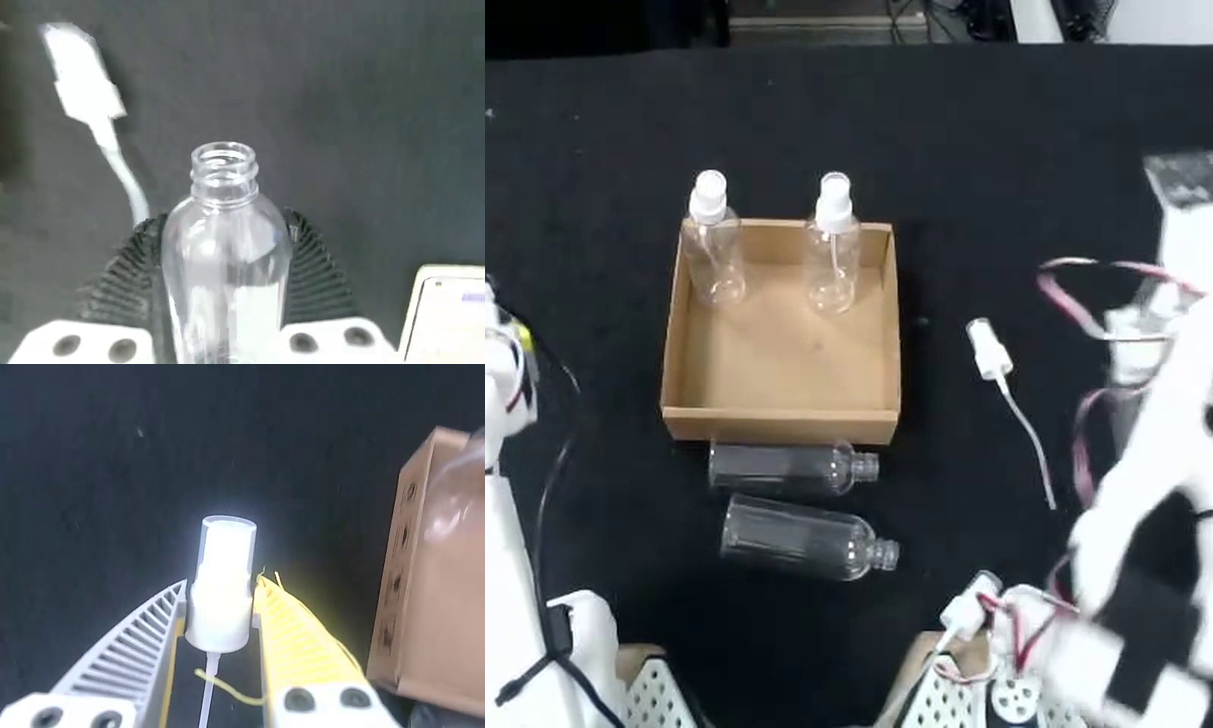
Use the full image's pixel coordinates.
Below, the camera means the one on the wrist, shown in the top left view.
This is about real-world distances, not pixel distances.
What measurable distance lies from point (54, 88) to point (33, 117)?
0.065ft

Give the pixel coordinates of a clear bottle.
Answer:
[221,190]

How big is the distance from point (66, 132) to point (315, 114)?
0.463ft

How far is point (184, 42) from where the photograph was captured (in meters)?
0.183

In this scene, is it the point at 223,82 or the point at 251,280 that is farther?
the point at 223,82

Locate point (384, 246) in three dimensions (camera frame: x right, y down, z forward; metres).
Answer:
(0.095, 0.044, 0.223)

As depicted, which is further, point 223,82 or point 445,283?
point 445,283

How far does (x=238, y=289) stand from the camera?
0.109 meters

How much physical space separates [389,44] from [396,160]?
6.7 centimetres

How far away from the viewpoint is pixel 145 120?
193 millimetres

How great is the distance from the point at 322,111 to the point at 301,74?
0.080 ft

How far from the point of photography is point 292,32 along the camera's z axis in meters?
0.185

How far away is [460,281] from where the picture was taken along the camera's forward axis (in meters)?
0.231

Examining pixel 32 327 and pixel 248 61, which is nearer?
pixel 248 61

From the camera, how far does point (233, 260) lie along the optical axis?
0.107 meters

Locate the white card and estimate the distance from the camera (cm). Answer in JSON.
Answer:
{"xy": [447, 319], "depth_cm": 23.8}

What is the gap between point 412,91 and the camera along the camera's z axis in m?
0.197

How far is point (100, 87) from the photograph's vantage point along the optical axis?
0.187 meters

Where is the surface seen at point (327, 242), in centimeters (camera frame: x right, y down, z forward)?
(5.8, 4.2, 22.1)
